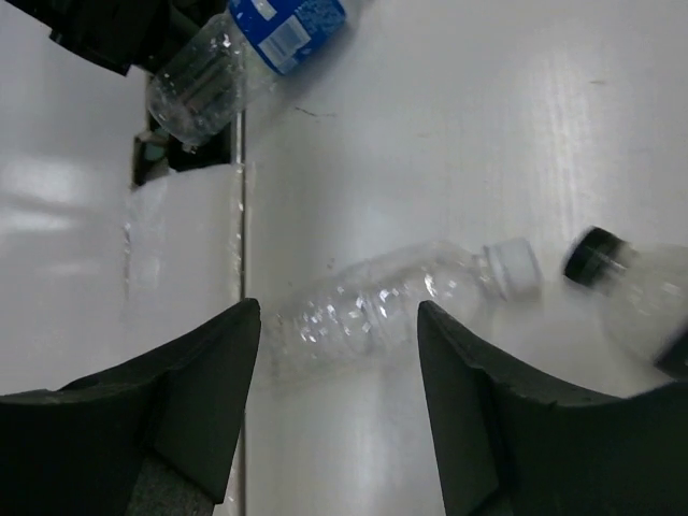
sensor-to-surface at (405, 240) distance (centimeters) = 30.1
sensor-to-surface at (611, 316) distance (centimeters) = 24.3
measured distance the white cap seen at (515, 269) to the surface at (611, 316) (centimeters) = 6.7
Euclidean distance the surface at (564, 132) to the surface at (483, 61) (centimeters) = 7.5
